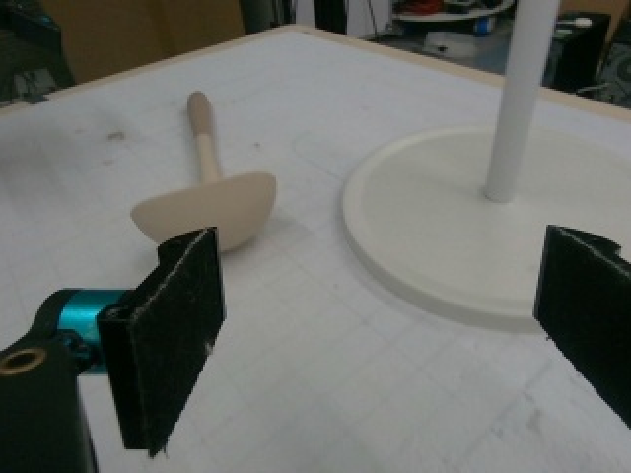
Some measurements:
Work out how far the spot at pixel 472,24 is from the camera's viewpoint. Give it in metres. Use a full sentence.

The range from the camera to the spot at pixel 472,24 is 2.592 m.

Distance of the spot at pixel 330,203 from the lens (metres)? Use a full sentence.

The camera is separated from the spot at pixel 330,203 by 0.307 m.

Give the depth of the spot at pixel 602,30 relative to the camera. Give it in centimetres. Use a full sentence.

The spot at pixel 602,30 appears at a camera distance of 146.5 cm.

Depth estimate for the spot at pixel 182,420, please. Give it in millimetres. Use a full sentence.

The estimated depth of the spot at pixel 182,420 from the camera is 192 mm.

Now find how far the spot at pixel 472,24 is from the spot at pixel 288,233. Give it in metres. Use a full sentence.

As the crow flies, the spot at pixel 288,233 to the spot at pixel 472,24 is 2.830 m.

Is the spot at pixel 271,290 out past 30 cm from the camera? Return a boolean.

false

